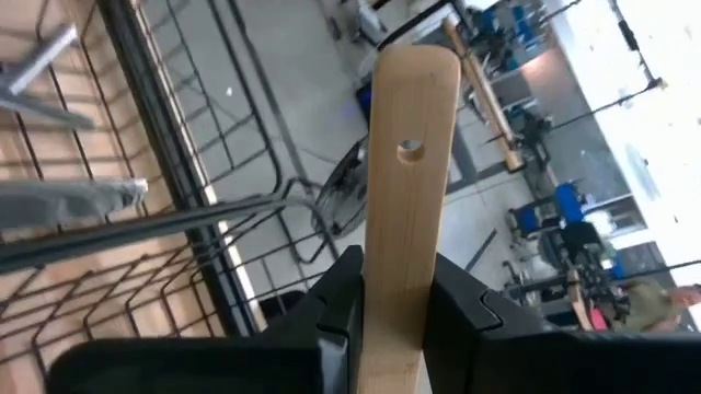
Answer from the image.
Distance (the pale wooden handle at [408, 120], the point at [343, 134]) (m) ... 2.5
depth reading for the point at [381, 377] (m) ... 0.1
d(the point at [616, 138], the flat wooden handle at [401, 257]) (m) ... 4.1
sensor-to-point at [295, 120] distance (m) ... 2.1
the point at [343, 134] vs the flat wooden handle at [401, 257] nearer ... flat wooden handle at [401, 257]
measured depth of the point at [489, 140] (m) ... 2.8
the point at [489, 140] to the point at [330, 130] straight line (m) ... 1.3
